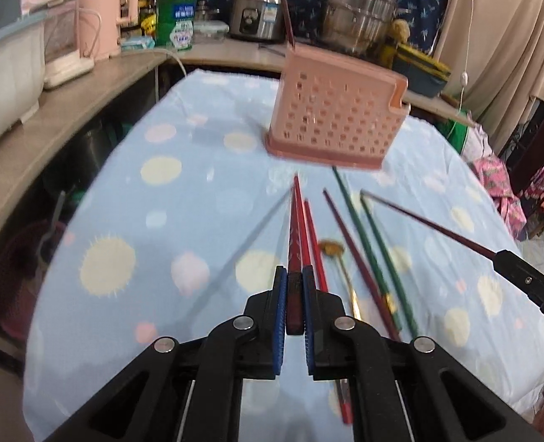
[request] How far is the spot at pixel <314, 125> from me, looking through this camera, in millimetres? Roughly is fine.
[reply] It's about 311 mm away.
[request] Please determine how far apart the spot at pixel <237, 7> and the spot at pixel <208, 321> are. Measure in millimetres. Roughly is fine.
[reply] I'd say 1007 mm.
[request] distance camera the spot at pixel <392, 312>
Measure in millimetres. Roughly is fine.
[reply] It's about 213 mm away.
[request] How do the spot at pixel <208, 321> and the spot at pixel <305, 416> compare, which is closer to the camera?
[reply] Should be the spot at pixel <305, 416>.
